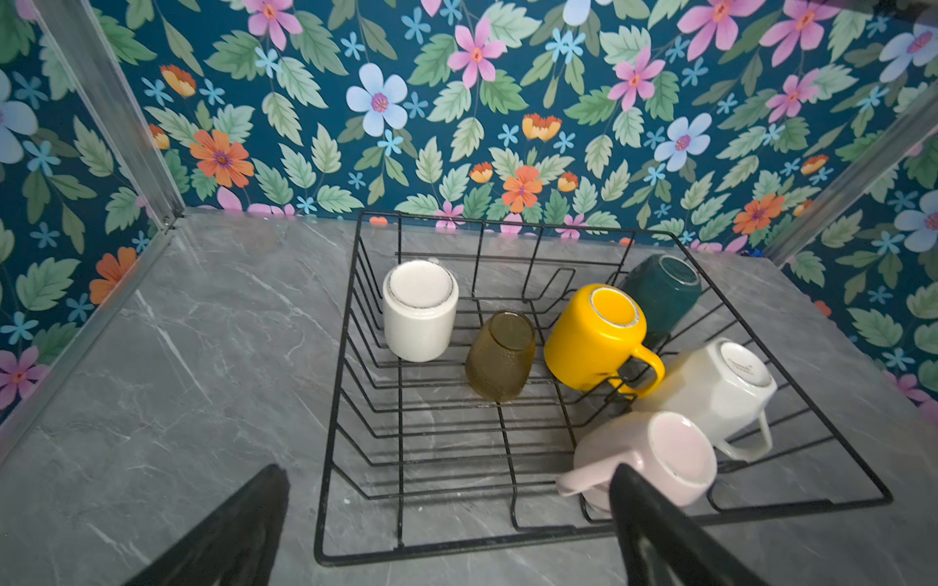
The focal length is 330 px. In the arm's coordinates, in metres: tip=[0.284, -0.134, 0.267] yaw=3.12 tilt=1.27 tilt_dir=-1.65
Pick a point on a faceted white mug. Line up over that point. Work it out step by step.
Faceted white mug: at (721, 391)
Where the gripper would land: below the picture
Gap right in the picture ≈ 0.262 m
Gap up in the picture ≈ 0.119 m
Picture right, in the arm's axes = (cos(yaw), sin(yaw)) = (cos(3.12), sin(3.12)) = (-1.000, 0.022)
Picture up, in the arm's axes = (-sin(yaw), cos(yaw)) = (-0.022, -1.000)
Move = gap right × picture right + gap up × picture up = 0.262 × (-1.000, 0.022) + 0.119 × (-0.022, -1.000) = (-0.265, -0.113) m
Target = tip + move = (0.284, -0.134) + (-0.265, -0.113) = (0.019, -0.247) m
Length of the move = √((-0.265)² + (-0.113)²) = 0.288 m
Lined up to begin with (within 0.02 m)? 0.288 ≥ 0.02, so no
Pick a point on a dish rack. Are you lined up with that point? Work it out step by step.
Dish rack: at (437, 420)
Where the gripper would land: below the picture
Gap right in the picture ≈ 0.021 m
Gap up in the picture ≈ 0.136 m
Picture right, in the arm's axes = (cos(yaw), sin(yaw)) = (cos(3.12), sin(3.12)) = (-1.000, 0.022)
Picture up, in the arm's axes = (-sin(yaw), cos(yaw)) = (-0.022, -1.000)
Move = gap right × picture right + gap up × picture up = 0.021 × (-1.000, 0.022) + 0.136 × (-0.022, -1.000) = (-0.024, -0.136) m
Target = tip + move = (0.284, -0.134) + (-0.024, -0.136) = (0.260, -0.270) m
Length of the move = √((-0.024)² + (-0.136)²) = 0.138 m
Lined up (within 0.02 m)? 0.138 ≥ 0.02, so no
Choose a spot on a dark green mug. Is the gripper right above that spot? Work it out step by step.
Dark green mug: at (659, 289)
Where the gripper would land: below the picture
Gap right in the picture ≈ 0.258 m
Gap up in the picture ≈ 0.238 m
Picture right, in the arm's axes = (cos(yaw), sin(yaw)) = (cos(3.12), sin(3.12)) = (-1.000, 0.022)
Picture up, in the arm's axes = (-sin(yaw), cos(yaw)) = (-0.022, -1.000)
Move = gap right × picture right + gap up × picture up = 0.258 × (-1.000, 0.022) + 0.238 × (-0.022, -1.000) = (-0.263, -0.232) m
Target = tip + move = (0.284, -0.134) + (-0.263, -0.232) = (0.021, -0.366) m
Length of the move = √((-0.263)² + (-0.232)²) = 0.351 m
Lined up (within 0.02 m)? 0.351 ≥ 0.02, so no
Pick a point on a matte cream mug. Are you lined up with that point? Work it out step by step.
Matte cream mug: at (418, 309)
Where the gripper would land: below the picture
Gap right in the picture ≈ -0.012 m
Gap up in the picture ≈ 0.196 m
Picture right, in the arm's axes = (cos(yaw), sin(yaw)) = (cos(3.12), sin(3.12)) = (-1.000, 0.022)
Picture up, in the arm's axes = (-sin(yaw), cos(yaw)) = (-0.022, -1.000)
Move = gap right × picture right + gap up × picture up = -0.012 × (-1.000, 0.022) + 0.196 × (-0.022, -1.000) = (0.008, -0.196) m
Target = tip + move = (0.284, -0.134) + (0.008, -0.196) = (0.292, -0.330) m
Length of the move = √(0.008² + (-0.196)²) = 0.196 m
Lined up (within 0.02 m)? 0.196 ≥ 0.02, so no
